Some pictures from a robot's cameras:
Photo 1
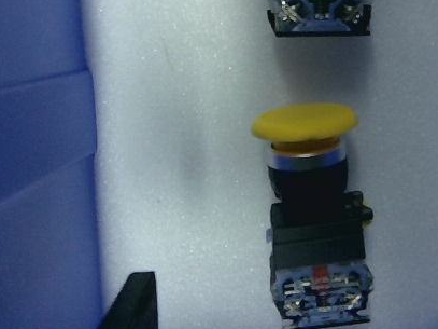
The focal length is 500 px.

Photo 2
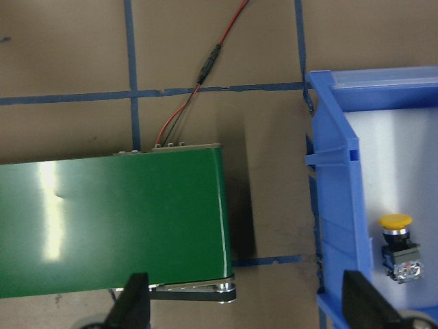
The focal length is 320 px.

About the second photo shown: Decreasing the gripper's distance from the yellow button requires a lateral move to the right.
